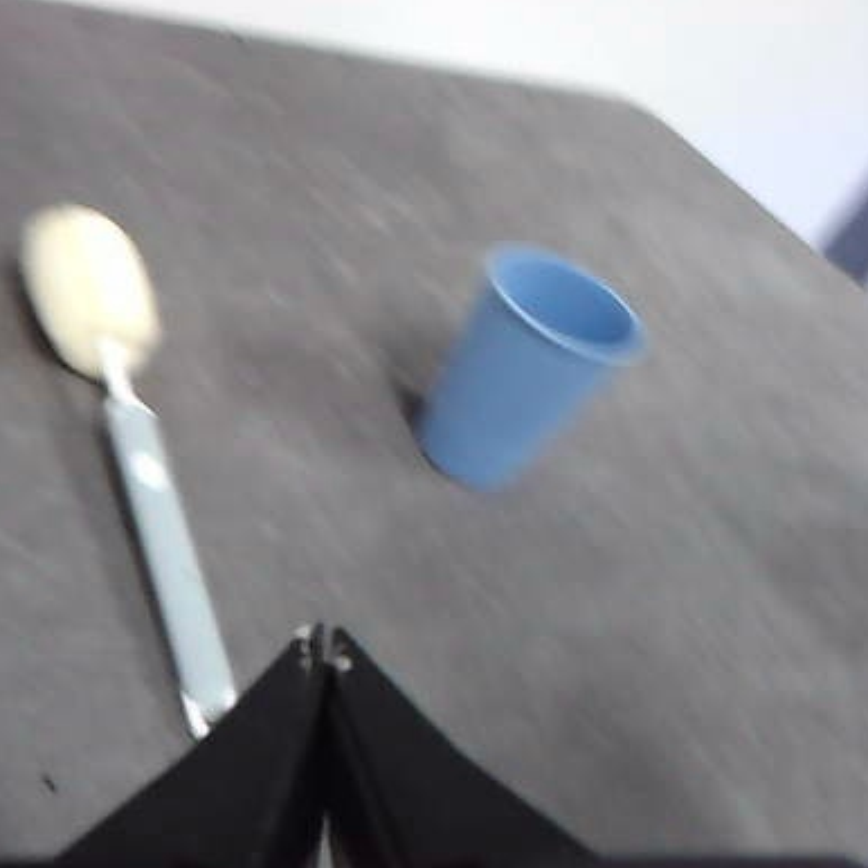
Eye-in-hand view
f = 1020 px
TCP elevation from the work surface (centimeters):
21.8
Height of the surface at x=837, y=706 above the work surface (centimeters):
0.0
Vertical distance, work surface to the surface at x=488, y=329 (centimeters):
8.8
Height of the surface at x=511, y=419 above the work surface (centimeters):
5.3
